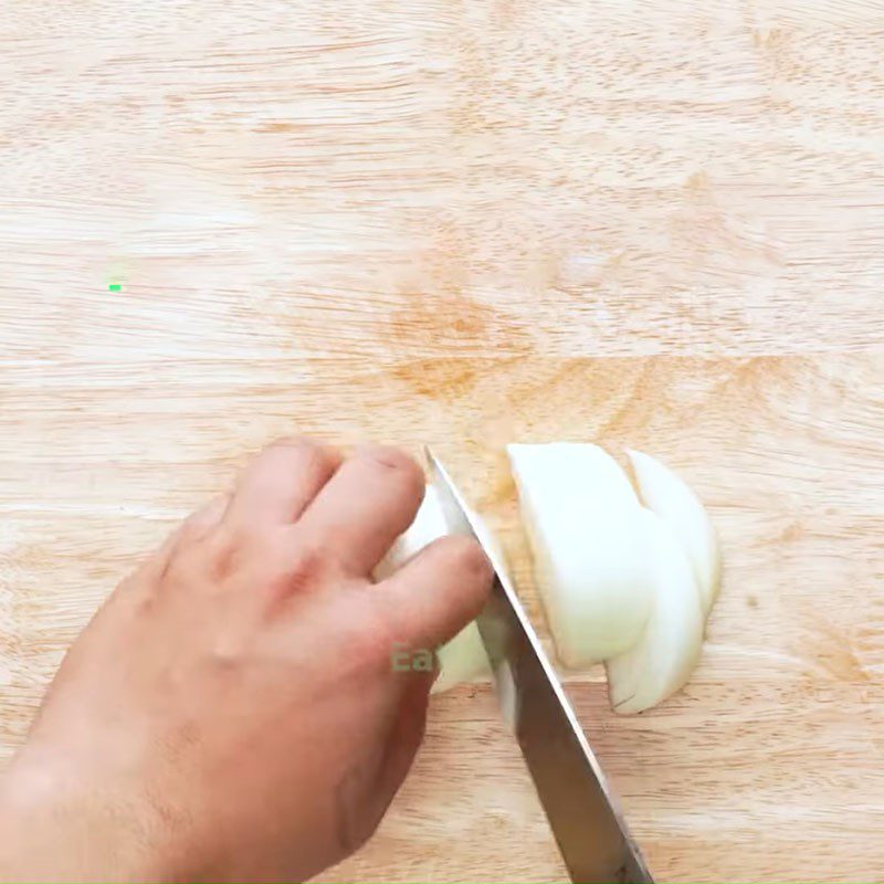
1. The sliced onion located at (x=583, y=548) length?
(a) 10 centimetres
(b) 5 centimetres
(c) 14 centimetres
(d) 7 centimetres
d
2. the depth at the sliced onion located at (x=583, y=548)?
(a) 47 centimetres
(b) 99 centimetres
a
